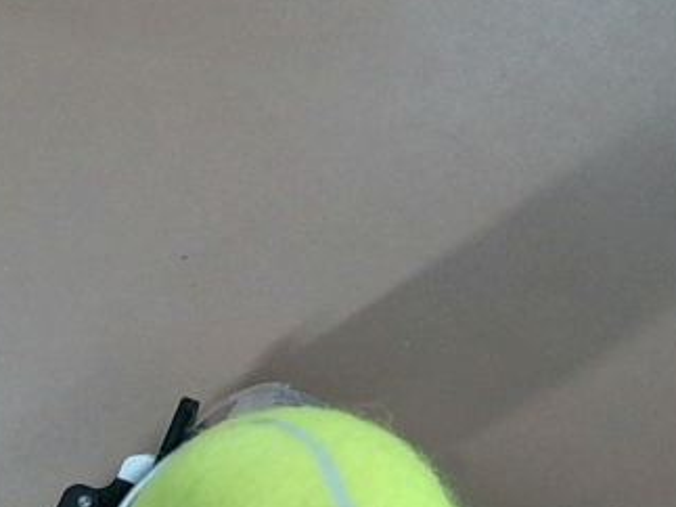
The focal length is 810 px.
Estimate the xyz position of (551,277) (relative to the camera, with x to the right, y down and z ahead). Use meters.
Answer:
(0.098, 0.011, 0.372)

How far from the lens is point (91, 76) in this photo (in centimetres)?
37.1

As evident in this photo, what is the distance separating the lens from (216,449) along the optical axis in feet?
0.485

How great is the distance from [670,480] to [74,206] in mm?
307

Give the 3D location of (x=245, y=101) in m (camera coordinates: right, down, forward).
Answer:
(-0.042, -0.068, 0.371)

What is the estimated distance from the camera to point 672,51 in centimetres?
36.7

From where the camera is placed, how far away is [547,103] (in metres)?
0.369

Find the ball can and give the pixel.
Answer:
(248, 407)

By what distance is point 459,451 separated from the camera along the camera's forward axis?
0.377 metres

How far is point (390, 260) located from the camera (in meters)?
0.373

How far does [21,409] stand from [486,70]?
0.266 meters

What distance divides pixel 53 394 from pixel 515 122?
0.248 metres

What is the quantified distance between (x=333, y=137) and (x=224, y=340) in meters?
0.106

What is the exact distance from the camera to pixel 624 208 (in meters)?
0.370

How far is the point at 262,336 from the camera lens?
37.6 centimetres
